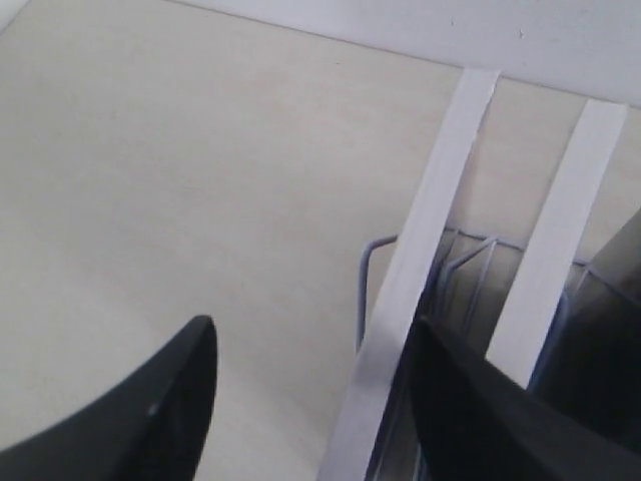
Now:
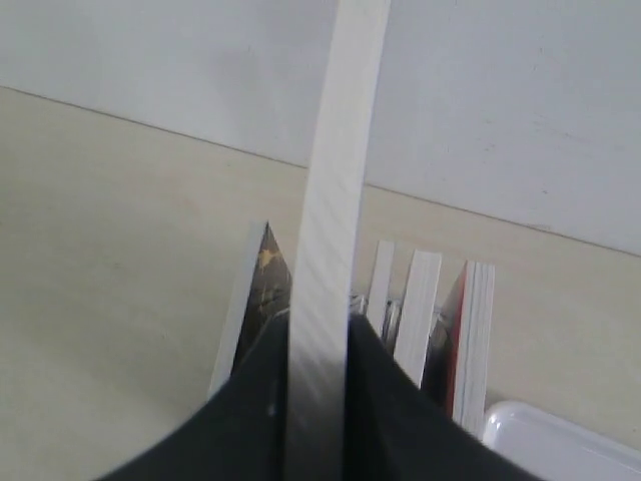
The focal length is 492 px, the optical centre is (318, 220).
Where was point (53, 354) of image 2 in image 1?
[110, 291]
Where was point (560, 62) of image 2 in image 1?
out of view
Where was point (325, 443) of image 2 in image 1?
moved
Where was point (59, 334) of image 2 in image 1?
[118, 266]
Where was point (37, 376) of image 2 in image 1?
[89, 317]
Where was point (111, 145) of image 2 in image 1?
[190, 36]
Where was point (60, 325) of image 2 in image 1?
[120, 255]
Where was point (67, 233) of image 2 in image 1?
[134, 143]
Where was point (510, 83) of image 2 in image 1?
out of view
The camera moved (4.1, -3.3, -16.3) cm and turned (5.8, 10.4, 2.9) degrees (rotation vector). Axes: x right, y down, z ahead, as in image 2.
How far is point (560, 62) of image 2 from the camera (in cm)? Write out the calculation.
In image 1: out of view, so can't triangulate
Depth by eye ≈ 34.9 cm
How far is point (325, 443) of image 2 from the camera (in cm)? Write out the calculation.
In image 1: it moved, so can't triangulate
Depth by eye ≈ 8.6 cm
